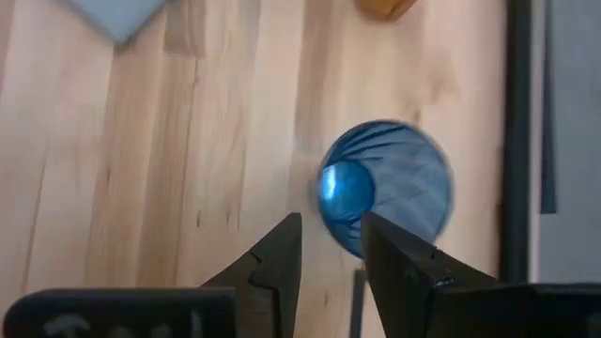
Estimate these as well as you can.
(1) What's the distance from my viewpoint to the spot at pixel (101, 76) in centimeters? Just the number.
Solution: 27.9
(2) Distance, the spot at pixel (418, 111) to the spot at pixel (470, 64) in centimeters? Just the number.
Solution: 8.3
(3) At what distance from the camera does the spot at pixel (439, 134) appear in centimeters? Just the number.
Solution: 32.0
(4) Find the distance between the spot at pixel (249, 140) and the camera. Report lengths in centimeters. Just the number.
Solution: 29.4
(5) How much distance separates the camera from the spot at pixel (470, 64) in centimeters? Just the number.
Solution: 33.0
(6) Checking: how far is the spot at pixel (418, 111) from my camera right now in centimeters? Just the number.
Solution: 31.9
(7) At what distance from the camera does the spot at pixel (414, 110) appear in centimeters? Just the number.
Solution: 31.8
